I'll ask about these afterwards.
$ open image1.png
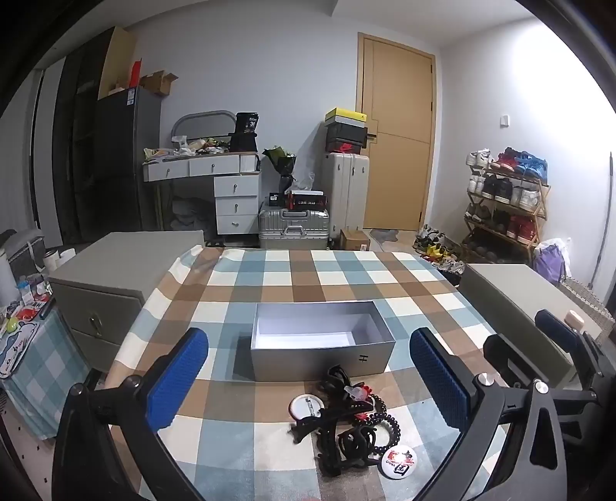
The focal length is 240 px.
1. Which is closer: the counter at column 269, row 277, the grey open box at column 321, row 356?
the grey open box
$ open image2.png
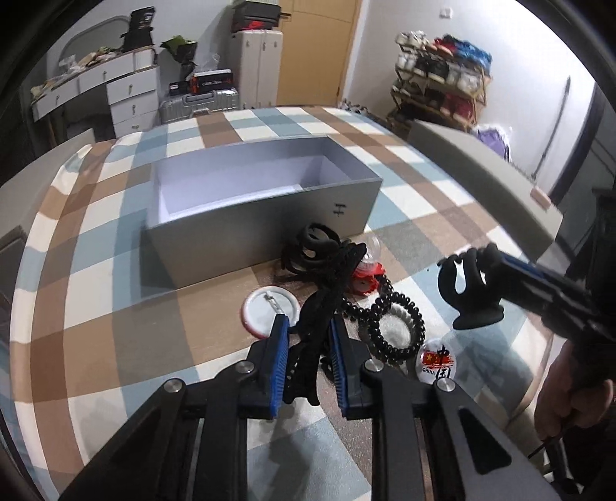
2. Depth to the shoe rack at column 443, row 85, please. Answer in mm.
969 millimetres
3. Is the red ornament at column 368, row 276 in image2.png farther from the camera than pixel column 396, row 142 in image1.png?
no
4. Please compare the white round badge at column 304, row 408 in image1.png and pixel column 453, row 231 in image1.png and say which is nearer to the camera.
the white round badge at column 304, row 408 in image1.png
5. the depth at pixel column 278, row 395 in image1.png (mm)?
267 millimetres
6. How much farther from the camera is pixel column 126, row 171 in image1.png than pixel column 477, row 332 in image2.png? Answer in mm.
1206 millimetres
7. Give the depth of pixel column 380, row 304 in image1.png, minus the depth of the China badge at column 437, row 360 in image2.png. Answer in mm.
319 millimetres
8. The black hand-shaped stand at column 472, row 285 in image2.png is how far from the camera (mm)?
108 millimetres
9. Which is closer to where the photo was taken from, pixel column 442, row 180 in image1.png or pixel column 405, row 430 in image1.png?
pixel column 405, row 430 in image1.png
